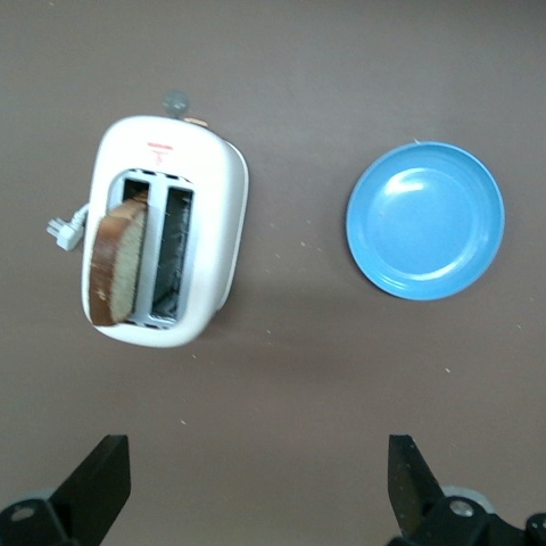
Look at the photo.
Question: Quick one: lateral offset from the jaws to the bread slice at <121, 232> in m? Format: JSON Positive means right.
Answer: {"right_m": -0.125}

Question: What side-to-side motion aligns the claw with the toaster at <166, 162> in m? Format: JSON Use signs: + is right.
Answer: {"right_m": -0.102}

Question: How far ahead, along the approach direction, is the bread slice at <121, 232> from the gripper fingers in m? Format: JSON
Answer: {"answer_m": 0.197}

